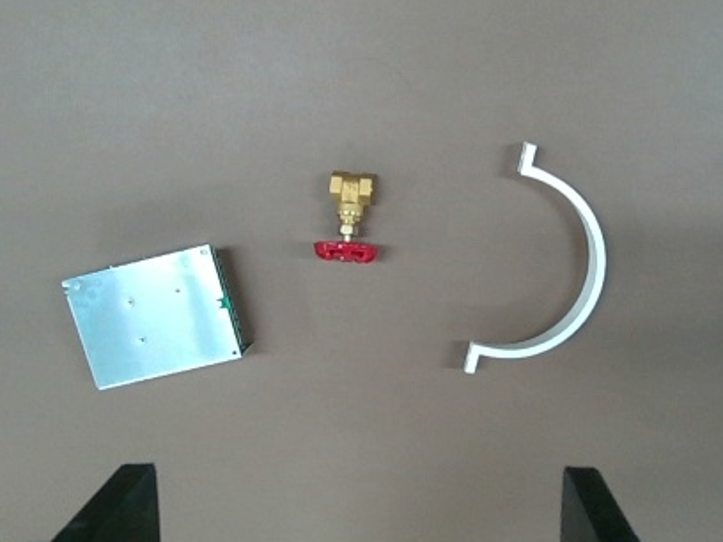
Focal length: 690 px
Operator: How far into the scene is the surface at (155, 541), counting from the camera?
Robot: Around 15.8 cm
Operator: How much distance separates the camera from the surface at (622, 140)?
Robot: Around 55.3 cm
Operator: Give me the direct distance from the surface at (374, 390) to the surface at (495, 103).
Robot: Around 26.9 cm
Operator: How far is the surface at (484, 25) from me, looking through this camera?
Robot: Around 54.5 cm
